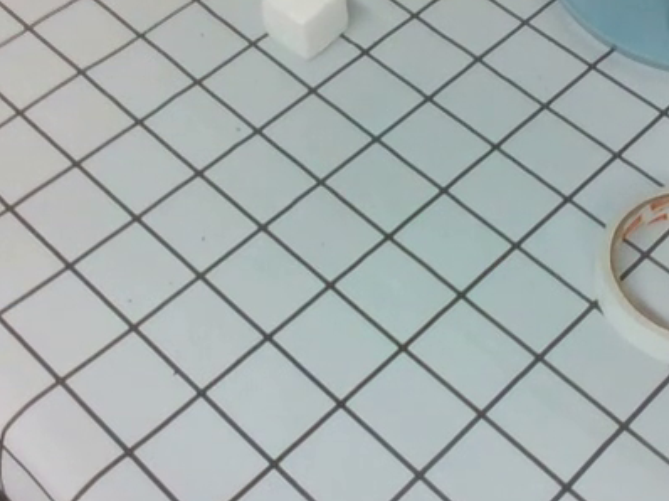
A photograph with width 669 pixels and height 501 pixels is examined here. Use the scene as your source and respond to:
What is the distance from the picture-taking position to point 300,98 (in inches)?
21.94

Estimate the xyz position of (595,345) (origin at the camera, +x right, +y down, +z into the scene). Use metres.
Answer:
(0.122, 0.044, 0.467)

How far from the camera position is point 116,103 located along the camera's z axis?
0.558 metres

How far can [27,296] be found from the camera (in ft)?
1.611

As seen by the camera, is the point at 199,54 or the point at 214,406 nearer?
the point at 214,406

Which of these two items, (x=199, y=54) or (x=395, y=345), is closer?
(x=395, y=345)

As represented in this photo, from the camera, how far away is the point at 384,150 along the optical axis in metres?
0.536

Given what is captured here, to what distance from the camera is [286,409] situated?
0.454m

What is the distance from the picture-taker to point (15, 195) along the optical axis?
0.526 m

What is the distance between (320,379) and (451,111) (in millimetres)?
175

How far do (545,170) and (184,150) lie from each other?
189 mm

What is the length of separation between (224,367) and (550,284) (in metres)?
0.161

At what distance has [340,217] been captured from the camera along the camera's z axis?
1.681 feet

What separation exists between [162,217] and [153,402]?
0.336ft

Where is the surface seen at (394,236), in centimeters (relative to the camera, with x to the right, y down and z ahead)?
(3.0, -0.7, 50.5)

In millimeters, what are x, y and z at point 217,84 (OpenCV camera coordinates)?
(-64, -90, 564)

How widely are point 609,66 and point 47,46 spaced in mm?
313

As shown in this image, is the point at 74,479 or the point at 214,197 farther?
the point at 214,197

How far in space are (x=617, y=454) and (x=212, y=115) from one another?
27.4 centimetres

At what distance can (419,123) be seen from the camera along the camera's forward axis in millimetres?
546

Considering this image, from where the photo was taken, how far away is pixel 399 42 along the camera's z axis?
57.9 cm
